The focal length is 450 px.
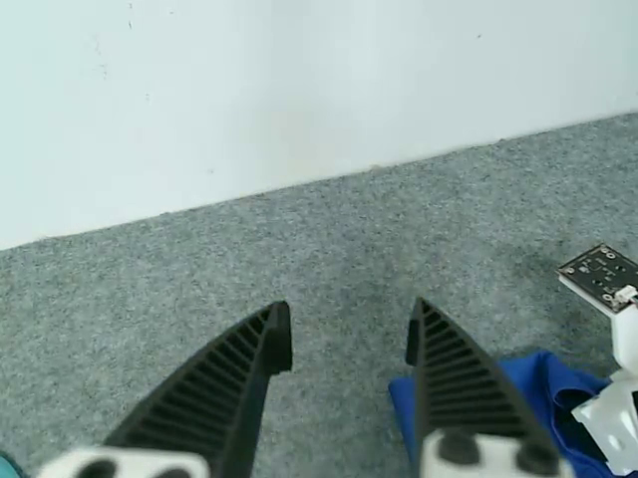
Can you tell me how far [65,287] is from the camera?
38.4cm

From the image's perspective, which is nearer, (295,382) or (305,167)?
(295,382)

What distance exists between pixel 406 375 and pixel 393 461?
0.201 ft

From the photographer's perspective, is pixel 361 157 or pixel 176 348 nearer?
pixel 176 348

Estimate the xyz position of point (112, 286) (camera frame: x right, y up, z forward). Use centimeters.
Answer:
(-17.5, -3.9, 38.5)

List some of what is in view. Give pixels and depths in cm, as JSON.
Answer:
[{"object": "blue shirt", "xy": [538, 388], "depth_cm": 33.4}, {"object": "white wall", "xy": [299, 79], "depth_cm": 36.1}]

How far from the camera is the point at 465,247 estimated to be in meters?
0.411

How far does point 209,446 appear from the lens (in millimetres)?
82

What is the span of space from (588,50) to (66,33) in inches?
17.46

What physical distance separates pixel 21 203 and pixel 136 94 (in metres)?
0.144

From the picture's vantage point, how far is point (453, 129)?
46.1 centimetres

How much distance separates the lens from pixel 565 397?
1.047 feet

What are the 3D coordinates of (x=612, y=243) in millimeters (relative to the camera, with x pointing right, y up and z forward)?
(271, -3, 416)

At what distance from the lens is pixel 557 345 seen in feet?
1.184

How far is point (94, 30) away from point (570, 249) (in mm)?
417

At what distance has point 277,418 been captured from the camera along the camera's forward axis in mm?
327

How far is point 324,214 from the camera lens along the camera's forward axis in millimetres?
430

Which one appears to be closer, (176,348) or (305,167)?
(176,348)
